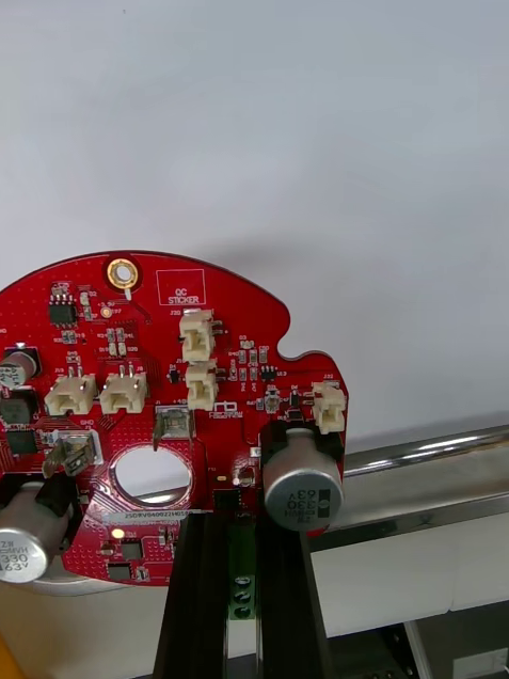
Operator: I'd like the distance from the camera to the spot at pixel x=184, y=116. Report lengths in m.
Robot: 0.134 meters.
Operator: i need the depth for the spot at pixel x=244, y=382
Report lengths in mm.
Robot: 94 millimeters.
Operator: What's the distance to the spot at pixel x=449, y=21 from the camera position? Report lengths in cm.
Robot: 13.3 centimeters.
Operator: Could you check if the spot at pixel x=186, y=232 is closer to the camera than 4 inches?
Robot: No.
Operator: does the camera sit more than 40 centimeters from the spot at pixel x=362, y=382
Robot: No.
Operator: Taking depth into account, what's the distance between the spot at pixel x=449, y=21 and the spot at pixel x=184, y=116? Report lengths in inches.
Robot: 3.6 inches.
